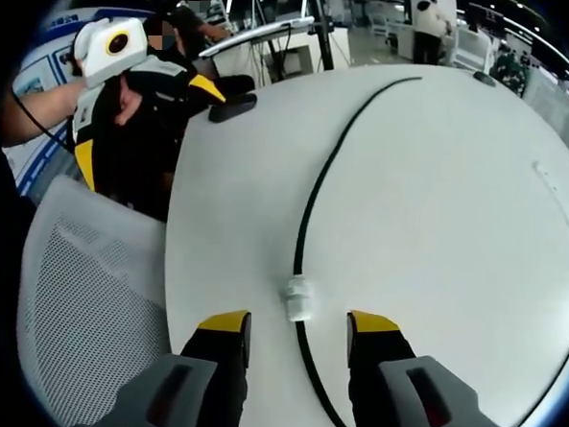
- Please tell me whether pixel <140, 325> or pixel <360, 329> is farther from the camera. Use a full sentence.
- Of the two, pixel <140, 325> and pixel <360, 329>, the farther is pixel <140, 325>.
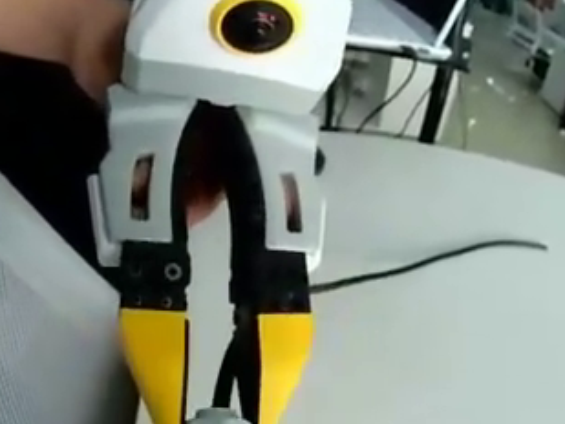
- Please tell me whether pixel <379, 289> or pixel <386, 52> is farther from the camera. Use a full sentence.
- Of the two, pixel <379, 289> and pixel <386, 52>, the farther is pixel <386, 52>.
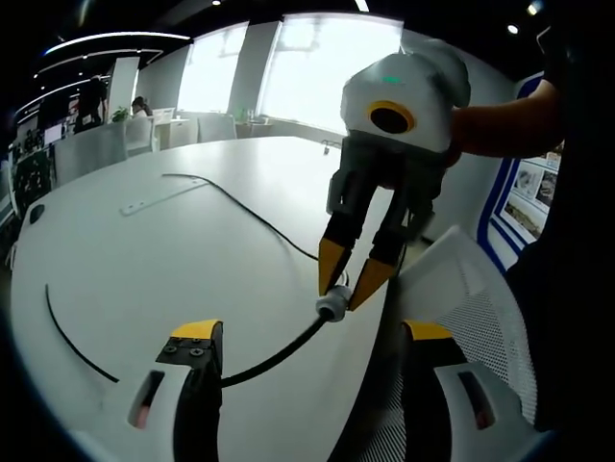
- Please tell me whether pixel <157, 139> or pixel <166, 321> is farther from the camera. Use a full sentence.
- Of the two, pixel <157, 139> and pixel <166, 321>, the farther is pixel <157, 139>.
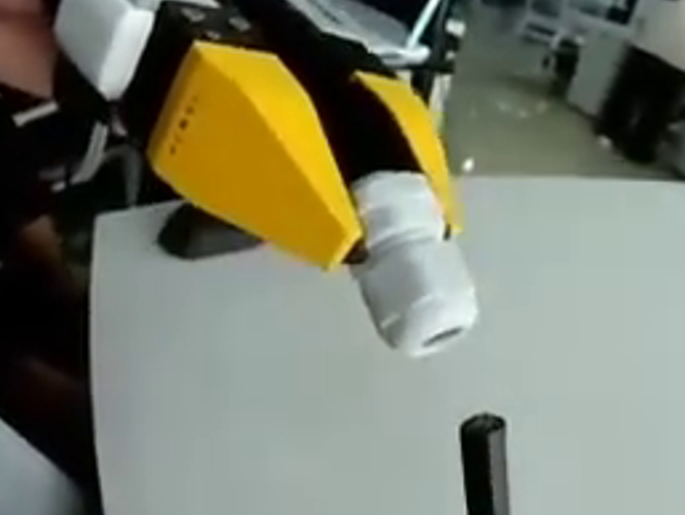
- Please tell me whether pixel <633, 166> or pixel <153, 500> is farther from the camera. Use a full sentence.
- Of the two, pixel <633, 166> and pixel <153, 500>, the farther is pixel <633, 166>.
